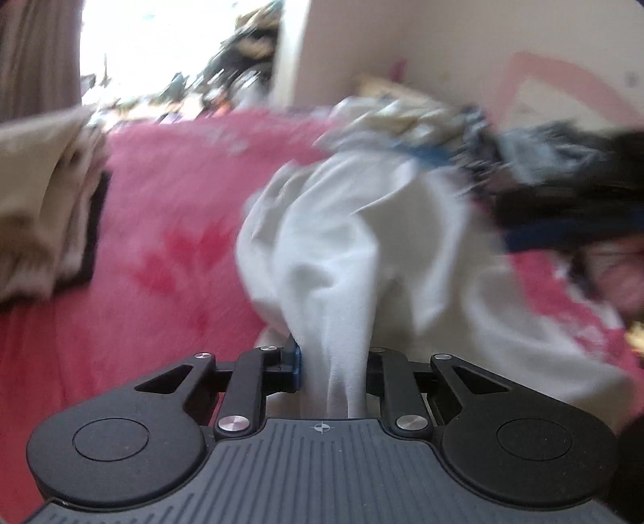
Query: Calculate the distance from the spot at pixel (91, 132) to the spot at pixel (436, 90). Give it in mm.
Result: Around 1830 millimetres.
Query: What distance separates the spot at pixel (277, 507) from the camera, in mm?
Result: Around 38 millimetres.
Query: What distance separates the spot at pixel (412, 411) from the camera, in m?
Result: Around 0.065 metres.
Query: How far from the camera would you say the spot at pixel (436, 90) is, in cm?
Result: Around 153.3 centimetres.
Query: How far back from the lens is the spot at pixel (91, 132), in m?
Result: Around 0.271 metres.
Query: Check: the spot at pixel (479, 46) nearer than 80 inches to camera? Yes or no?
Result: Yes.
